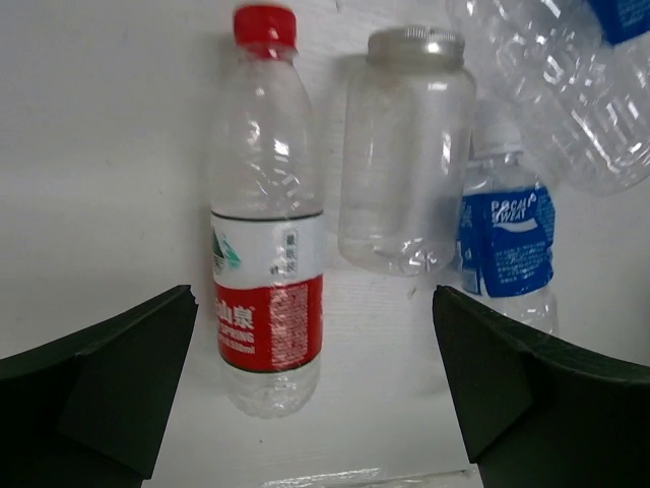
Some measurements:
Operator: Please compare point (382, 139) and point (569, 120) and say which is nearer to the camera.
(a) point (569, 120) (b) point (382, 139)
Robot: b
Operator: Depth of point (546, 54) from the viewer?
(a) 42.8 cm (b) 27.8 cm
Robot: b
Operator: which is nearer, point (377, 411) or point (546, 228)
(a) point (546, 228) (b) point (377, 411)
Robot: a
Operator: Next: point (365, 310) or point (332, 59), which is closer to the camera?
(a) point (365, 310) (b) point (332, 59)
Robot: b
